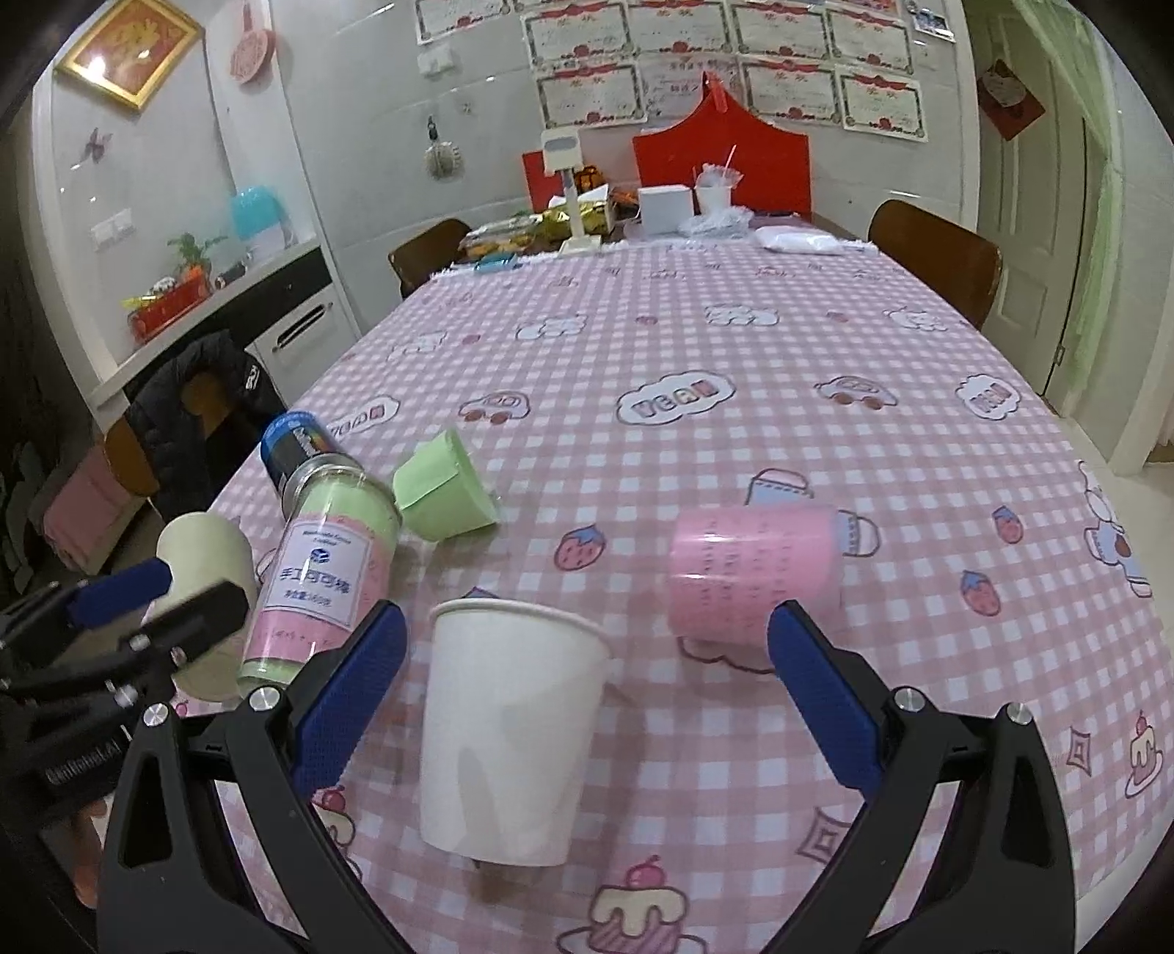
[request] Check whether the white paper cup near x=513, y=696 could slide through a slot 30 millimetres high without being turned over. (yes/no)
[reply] no
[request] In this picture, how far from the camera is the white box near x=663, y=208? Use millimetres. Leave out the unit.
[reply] 737
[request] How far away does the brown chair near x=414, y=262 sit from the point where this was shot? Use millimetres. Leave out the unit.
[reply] 802
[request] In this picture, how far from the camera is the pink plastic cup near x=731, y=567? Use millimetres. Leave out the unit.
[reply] 161
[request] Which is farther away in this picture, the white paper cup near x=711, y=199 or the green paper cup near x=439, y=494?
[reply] white paper cup
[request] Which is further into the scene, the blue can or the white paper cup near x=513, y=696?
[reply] blue can
